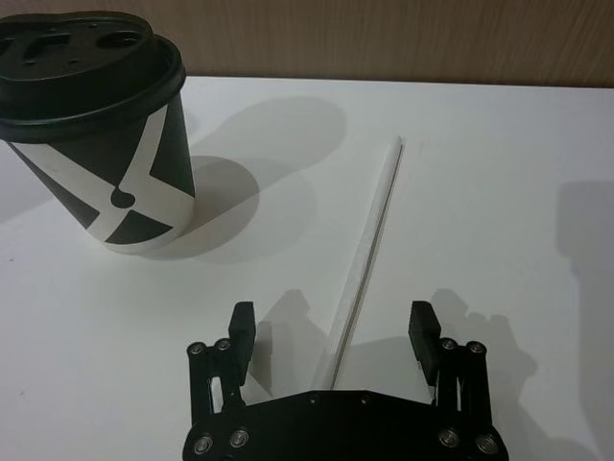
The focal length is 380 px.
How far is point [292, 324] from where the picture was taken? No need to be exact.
About 19cm.
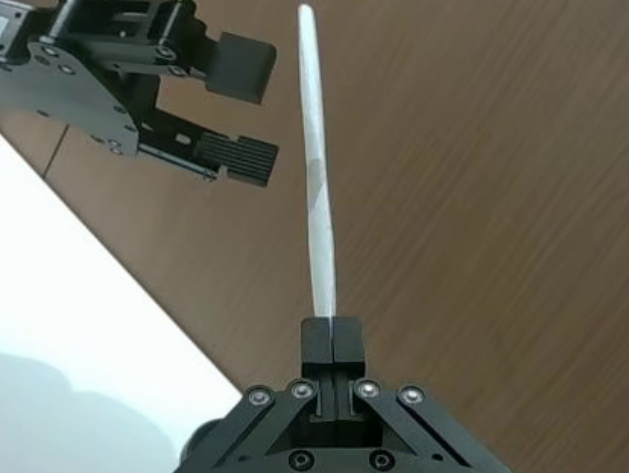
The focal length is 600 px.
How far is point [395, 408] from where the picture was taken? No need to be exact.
About 14cm.
